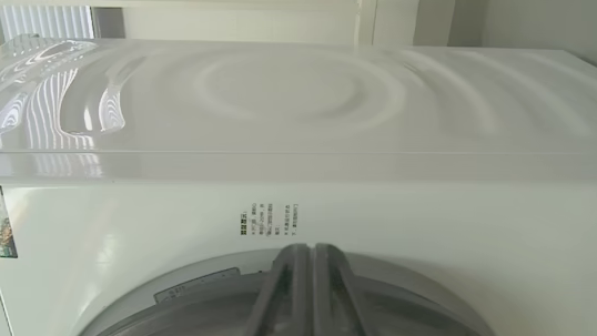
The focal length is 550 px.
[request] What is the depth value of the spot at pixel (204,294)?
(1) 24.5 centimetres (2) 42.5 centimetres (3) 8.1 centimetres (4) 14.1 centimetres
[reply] 2
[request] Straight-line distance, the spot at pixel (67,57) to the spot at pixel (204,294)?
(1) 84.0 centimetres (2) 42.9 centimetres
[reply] 2
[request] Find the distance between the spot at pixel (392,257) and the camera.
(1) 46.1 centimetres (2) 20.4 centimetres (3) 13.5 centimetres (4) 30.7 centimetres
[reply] 1
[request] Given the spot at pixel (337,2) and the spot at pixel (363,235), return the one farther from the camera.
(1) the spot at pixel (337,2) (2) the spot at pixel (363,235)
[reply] 1
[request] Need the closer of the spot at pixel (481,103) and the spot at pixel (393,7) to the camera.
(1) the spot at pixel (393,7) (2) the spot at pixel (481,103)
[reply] 2
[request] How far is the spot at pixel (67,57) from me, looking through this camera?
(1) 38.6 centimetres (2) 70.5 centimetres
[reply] 2
